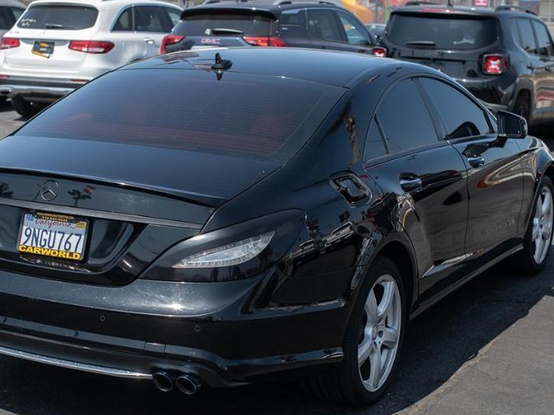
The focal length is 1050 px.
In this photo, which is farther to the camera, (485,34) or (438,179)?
(485,34)

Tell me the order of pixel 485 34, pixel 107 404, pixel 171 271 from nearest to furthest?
1. pixel 171 271
2. pixel 107 404
3. pixel 485 34

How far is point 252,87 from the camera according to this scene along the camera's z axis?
529 centimetres

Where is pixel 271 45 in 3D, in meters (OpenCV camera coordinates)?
(-0.08, -2.21, 14.36)

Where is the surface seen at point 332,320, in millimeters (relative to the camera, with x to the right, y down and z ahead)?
(237, 487, 4525)

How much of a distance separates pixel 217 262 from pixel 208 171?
0.49 metres

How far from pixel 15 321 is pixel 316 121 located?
1.66 m

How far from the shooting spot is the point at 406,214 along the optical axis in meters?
5.22

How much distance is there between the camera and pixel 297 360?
4.42 m

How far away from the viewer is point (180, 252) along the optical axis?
163 inches

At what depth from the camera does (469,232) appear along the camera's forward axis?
6.21 m

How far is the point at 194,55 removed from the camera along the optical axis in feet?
19.5

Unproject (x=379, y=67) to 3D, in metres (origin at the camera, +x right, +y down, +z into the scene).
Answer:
(0.54, -0.74, 5.64)

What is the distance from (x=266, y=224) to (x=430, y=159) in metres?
1.72

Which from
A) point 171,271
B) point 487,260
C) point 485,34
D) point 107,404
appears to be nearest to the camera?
point 171,271

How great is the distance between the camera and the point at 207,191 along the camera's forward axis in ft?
14.1

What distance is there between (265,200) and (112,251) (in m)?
0.66

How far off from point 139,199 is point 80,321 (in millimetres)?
548

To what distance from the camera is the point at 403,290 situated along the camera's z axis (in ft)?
17.1

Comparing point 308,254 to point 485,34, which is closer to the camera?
point 308,254

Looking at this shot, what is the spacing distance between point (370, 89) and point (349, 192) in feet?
2.60

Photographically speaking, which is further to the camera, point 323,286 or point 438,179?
point 438,179

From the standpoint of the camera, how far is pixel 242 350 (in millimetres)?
4204
